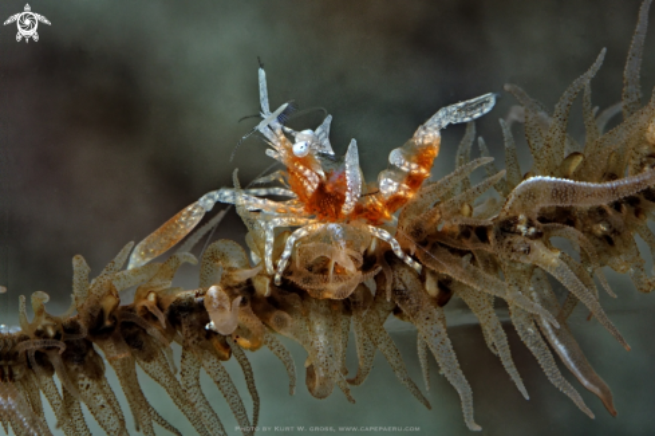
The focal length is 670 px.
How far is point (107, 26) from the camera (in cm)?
4.0
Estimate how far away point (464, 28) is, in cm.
4.1
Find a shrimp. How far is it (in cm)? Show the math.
Position in the image: (322, 185)
Edges: (134, 250), (493, 105)
Apparent size = sqrt((493 - 134)^2 + (250 - 105)^2) = 387 px
Actual size: about 1.9 cm
Depth = focal length * actual size / apparent size = 670 * 1.9 / 387 = 3.3 cm
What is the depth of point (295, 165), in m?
0.033
